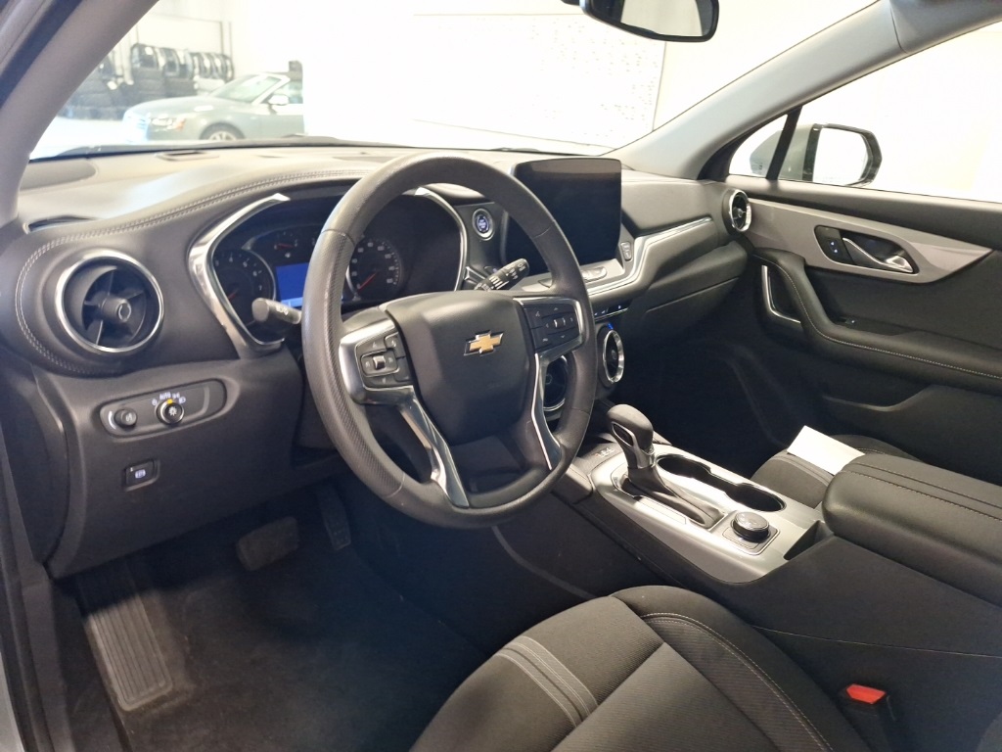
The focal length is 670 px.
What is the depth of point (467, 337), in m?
0.647
